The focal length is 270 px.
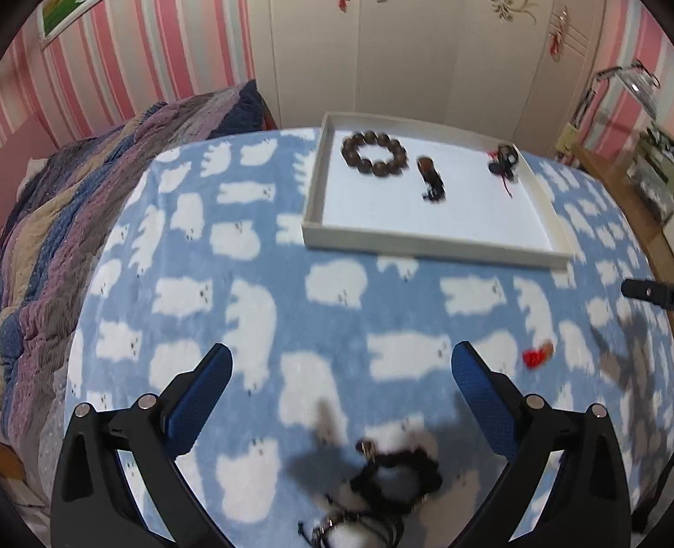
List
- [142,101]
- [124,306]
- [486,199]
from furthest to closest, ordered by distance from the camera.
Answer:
[142,101]
[486,199]
[124,306]

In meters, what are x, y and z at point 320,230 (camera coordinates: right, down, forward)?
(-0.015, -0.040, 0.244)

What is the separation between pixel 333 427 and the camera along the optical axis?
0.611 ft

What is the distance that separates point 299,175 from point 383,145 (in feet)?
0.449

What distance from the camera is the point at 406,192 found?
12.53 inches

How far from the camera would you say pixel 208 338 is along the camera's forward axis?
21.8 centimetres

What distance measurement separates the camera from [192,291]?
0.241 m

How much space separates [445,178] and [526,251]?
0.158 m

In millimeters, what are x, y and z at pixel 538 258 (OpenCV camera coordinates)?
(233, -18, 246)

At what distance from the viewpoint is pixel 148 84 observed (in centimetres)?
111.4

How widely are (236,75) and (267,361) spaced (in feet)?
5.712

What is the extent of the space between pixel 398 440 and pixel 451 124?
4.156 ft

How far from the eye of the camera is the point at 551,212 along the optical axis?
281 millimetres

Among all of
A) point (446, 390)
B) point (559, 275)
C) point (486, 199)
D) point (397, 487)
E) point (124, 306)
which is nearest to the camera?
point (397, 487)

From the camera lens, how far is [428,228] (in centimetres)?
28.9

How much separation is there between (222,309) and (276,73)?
3.322 feet

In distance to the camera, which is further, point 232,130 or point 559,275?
point 232,130

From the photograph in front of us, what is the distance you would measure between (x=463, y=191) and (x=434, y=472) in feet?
1.089

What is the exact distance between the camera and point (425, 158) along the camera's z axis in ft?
1.116

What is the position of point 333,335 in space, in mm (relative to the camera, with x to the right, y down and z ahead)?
(-3, 53, 226)

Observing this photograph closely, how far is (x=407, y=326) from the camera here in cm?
23.2

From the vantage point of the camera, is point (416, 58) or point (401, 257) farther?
point (416, 58)

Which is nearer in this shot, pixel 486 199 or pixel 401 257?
pixel 401 257
